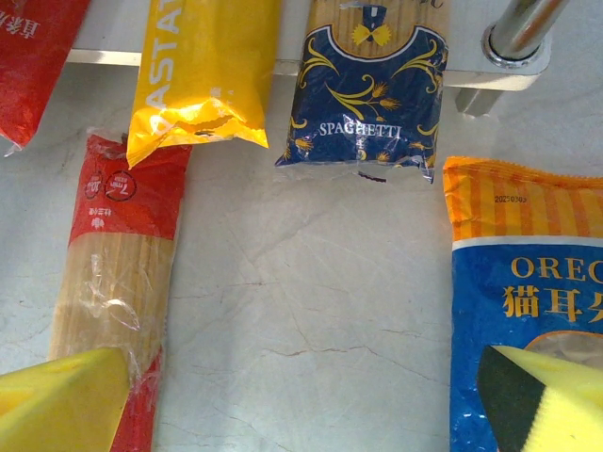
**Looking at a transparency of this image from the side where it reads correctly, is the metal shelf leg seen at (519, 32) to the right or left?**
Right.

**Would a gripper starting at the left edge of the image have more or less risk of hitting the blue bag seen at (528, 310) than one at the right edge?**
Less.

